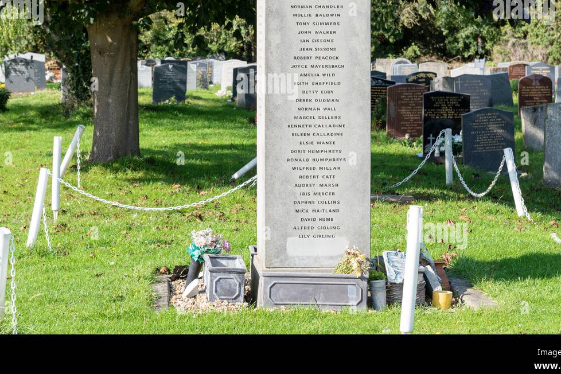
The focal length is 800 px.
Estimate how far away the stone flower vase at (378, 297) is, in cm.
738.7
